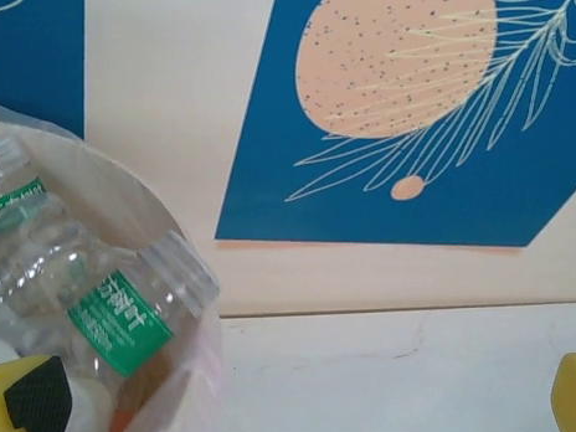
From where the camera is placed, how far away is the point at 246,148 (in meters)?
0.428

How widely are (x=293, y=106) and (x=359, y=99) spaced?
0.057 meters

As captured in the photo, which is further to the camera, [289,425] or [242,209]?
[289,425]

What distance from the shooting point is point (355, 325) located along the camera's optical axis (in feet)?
2.081

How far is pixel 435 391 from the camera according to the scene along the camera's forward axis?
59.7 cm

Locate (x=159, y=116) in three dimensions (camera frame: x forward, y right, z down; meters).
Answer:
(0.387, -0.102, -0.079)

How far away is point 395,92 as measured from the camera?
415mm

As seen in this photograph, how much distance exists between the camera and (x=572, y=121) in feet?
1.584

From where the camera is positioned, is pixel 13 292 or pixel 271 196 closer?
pixel 13 292

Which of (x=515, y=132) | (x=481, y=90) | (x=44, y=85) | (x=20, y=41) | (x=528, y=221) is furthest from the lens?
(x=528, y=221)

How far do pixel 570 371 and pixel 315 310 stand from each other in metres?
0.563

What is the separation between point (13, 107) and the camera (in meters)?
0.358

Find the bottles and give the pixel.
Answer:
[90, 286]

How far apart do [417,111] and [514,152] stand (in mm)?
138

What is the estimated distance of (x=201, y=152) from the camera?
422 mm

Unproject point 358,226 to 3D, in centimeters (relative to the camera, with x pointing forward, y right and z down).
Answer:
(53.7, 7.7, 1.1)

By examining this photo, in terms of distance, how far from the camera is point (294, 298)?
614 millimetres

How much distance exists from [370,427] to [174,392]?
394 millimetres
